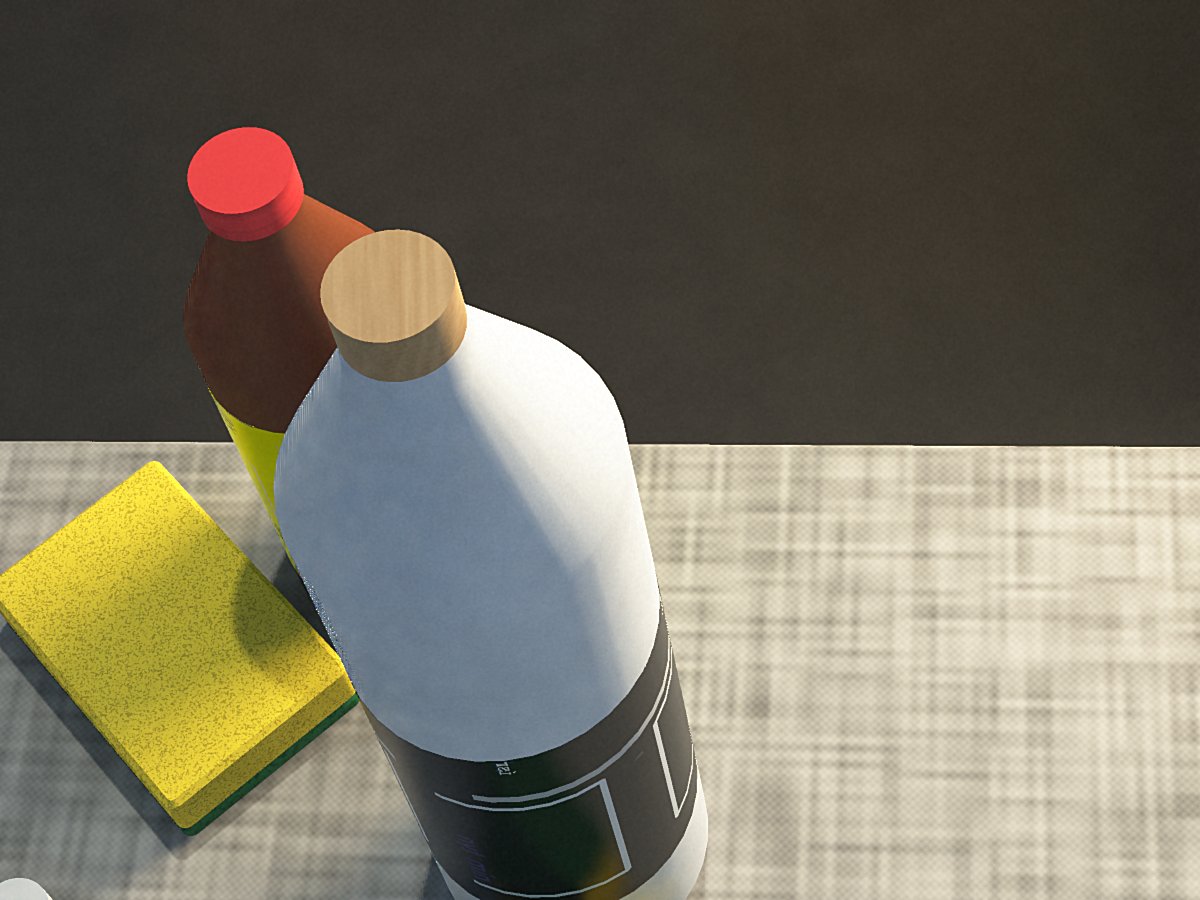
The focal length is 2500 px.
[request] What distance separates the surface at (224,49) from the camera, in meters?
[reply] 2.1 meters
[request] For this image, determine the depth of the bottle @ (491,588). Use meters.
[reply] 0.6 meters
[request] Distance of the sponge @ (175,646) from the lens, in meters?
[reply] 0.8 meters
[request] Say the depth of the surface at (180,436). Use meters.
[reply] 1.9 meters
[request] I'd like the distance from the camera to the surface at (614,424). Use meters.
[reply] 0.6 meters
[request] Compare the depth of the surface at (534,591) and the surface at (326,21); which is closer to the camera?
[reply] the surface at (534,591)
[request] Looking at this photo, what's the depth of the surface at (844,11), in meters?
[reply] 2.0 meters
[request] Depth to the surface at (574,253), please. Use meters.
[reply] 1.9 meters
